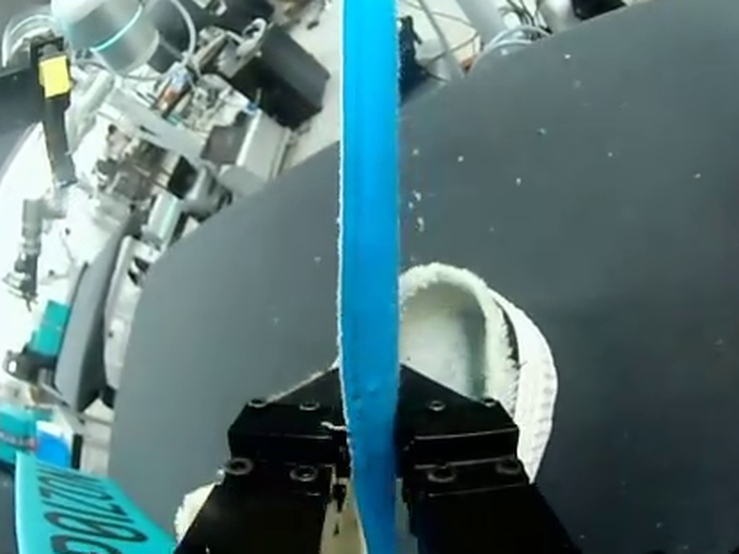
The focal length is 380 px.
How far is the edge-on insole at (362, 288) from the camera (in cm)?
7.7
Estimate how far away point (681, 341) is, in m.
0.103
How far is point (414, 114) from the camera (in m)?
0.275
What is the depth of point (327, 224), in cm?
28.1
